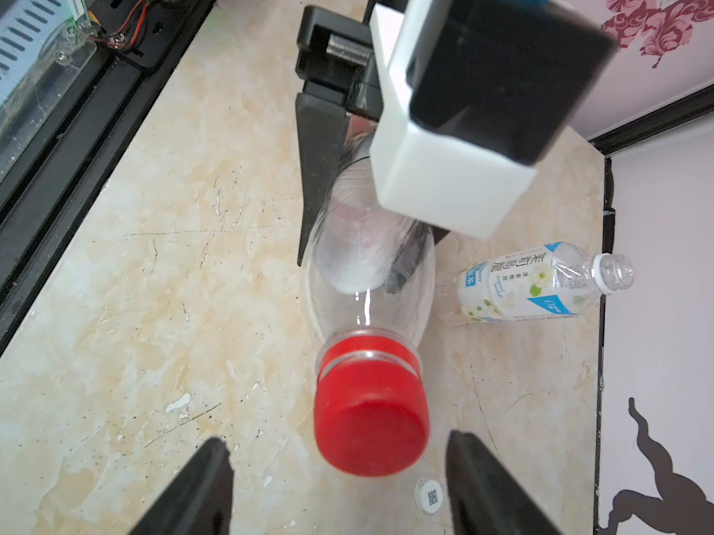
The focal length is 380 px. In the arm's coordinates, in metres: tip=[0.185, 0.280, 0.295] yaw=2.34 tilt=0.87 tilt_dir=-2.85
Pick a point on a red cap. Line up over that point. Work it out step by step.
Red cap: pixel (371, 424)
Where the gripper would land: (325, 448)
Offset right in the picture ≈ 0.009 m
Offset up in the picture ≈ 0.007 m
Picture right, in the arm's axes = (cos(yaw), sin(yaw)) = (cos(2.34), sin(2.34)) = (-0.696, 0.718)
Picture up, in the arm's axes = (-sin(yaw), cos(yaw)) = (-0.718, -0.696)
Move = offset right × picture right + offset up × picture up = 0.009 × (-0.696, 0.718) + 0.007 × (-0.718, -0.696) = (-0.011, 0.002) m
New position = tip + move = (0.185, 0.280) + (-0.011, 0.002) = (0.174, 0.282) m
Length of the move = √((-0.011)² + 0.002²) = 0.011 m
Already lined up (within 0.02 m)? 0.011 < 0.02, so yes
